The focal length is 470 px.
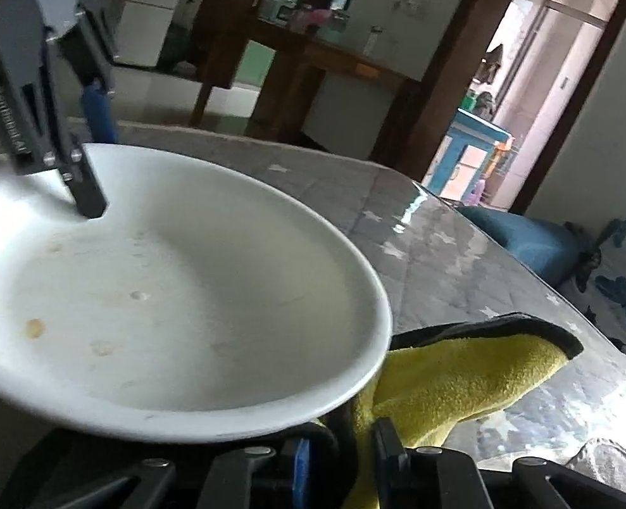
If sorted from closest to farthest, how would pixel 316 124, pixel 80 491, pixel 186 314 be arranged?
1. pixel 80 491
2. pixel 186 314
3. pixel 316 124

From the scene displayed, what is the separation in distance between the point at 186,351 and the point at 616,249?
156.2 centimetres

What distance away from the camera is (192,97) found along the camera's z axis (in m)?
3.369

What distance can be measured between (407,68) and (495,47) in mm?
1352

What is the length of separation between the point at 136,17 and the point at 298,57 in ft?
8.076

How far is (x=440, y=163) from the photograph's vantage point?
300.2cm

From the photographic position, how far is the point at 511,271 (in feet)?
1.600

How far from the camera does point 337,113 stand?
8.886 feet

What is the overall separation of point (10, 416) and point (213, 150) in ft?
1.162

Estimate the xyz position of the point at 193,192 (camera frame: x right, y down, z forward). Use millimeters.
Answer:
(-74, -39, 285)

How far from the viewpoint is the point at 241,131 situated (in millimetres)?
3065

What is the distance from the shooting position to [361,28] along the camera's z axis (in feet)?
7.941

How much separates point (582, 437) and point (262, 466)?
0.263 m

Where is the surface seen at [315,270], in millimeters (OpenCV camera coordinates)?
(1, 8, 250)

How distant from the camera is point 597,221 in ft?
5.249

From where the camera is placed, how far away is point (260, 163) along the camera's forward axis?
0.475 m

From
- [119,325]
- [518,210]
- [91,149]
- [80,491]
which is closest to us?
[80,491]

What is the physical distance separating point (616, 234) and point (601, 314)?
0.286m

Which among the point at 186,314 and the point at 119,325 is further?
the point at 186,314

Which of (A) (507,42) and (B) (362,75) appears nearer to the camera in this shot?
(B) (362,75)

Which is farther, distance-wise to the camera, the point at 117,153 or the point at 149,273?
the point at 117,153

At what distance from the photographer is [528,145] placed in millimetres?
3761

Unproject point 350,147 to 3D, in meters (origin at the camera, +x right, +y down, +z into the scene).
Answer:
(0.207, -0.608, 2.628)
